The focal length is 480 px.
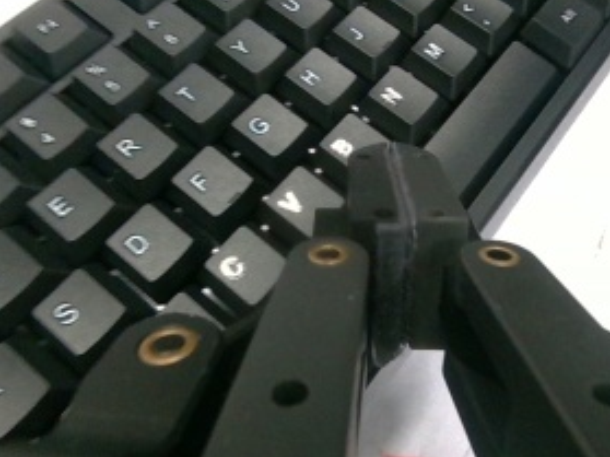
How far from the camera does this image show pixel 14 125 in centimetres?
11.4

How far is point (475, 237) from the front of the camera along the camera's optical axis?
86 millimetres

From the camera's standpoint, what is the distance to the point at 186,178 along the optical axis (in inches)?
4.29

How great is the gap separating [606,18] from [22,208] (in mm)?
162

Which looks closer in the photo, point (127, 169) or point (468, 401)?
point (468, 401)

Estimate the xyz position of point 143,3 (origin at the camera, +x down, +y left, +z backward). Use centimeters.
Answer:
(-6.0, 4.2, -13.0)

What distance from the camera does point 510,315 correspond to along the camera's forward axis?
6.2 cm

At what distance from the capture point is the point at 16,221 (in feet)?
0.36

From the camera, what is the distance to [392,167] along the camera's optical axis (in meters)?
0.10

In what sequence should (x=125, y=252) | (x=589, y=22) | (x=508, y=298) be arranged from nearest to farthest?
(x=508, y=298) < (x=125, y=252) < (x=589, y=22)

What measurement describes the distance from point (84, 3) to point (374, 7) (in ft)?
0.25

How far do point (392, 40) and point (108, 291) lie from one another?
90 mm

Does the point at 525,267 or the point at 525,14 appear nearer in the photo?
the point at 525,267

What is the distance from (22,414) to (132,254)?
1.37 inches

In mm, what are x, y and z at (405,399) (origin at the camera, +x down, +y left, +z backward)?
(40, -24, -109)

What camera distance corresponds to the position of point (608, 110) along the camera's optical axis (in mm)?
136

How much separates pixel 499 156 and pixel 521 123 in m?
0.01

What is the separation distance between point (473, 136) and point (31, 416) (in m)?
0.11

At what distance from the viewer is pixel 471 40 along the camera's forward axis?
12.6 centimetres

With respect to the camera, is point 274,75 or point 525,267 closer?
point 525,267

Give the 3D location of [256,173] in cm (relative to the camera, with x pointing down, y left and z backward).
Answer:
(-1.3, 1.1, -11.5)

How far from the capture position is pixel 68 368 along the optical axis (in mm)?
100

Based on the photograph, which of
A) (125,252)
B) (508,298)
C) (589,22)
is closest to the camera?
(508,298)
